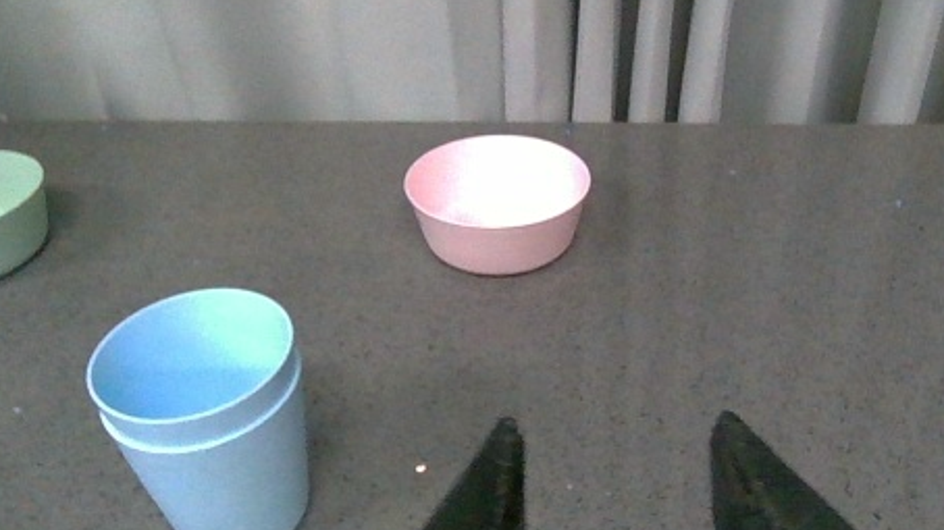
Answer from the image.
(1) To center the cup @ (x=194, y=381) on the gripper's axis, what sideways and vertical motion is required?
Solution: Go 16.1 cm to the left and 15.8 cm down.
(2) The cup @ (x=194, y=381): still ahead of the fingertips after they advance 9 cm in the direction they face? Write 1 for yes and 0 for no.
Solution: 1
